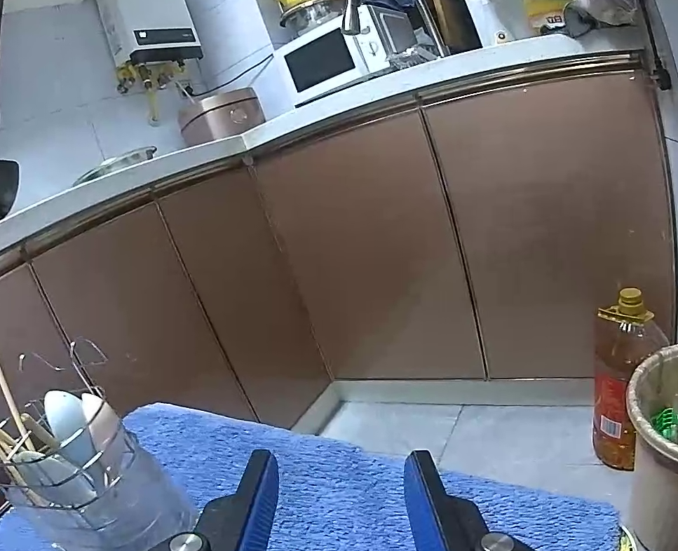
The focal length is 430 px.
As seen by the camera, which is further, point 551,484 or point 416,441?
point 416,441

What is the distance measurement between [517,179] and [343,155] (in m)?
0.37

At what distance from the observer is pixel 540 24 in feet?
3.15

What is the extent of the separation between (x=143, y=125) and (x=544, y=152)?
131.6 cm

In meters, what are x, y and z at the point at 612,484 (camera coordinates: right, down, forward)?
(0.532, 0.375, 0.633)

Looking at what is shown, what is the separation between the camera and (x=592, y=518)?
183 mm

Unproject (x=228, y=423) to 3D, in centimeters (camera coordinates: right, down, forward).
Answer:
(-11.3, 14.8, 40.8)

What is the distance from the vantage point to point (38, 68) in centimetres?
105.5

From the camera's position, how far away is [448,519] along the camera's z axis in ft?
0.26

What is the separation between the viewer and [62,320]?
60.2 cm

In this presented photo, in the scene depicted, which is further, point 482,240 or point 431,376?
point 431,376

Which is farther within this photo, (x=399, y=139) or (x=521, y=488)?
(x=399, y=139)

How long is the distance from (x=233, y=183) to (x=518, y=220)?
633 mm

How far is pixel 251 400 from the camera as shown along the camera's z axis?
0.94 meters

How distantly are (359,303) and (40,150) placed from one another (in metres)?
1.09

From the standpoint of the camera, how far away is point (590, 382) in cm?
82.4

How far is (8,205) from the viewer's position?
74.2cm

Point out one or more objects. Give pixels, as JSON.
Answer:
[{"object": "wire utensil holder", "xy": [66, 483]}, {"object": "oil bottle", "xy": [620, 384]}]
